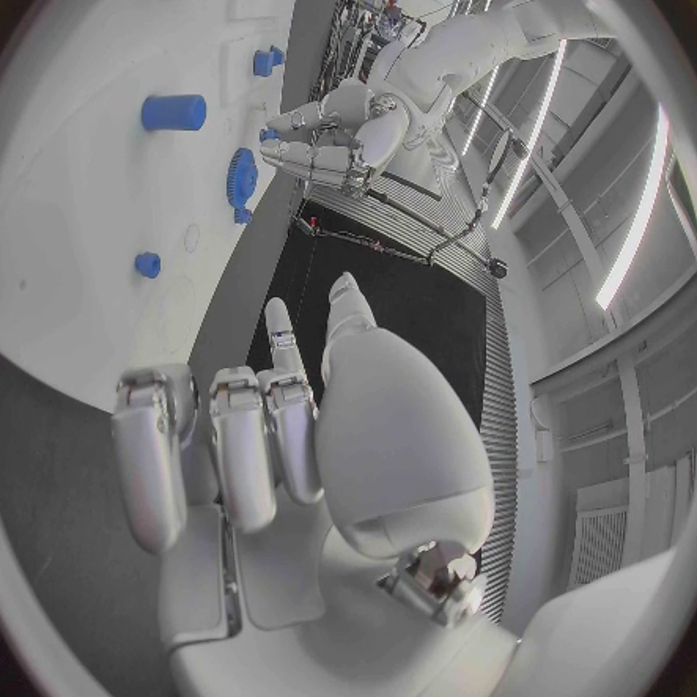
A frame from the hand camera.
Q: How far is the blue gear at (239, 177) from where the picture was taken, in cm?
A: About 20.0 centimeters.
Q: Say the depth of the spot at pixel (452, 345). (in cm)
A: About 99.2 centimeters.
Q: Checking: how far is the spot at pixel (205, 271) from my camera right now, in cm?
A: About 21.3 centimeters.
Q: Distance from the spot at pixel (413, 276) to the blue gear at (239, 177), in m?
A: About 0.939 meters.
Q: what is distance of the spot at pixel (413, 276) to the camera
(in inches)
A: About 39.9 inches.
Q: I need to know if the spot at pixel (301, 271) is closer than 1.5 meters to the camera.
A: Yep.
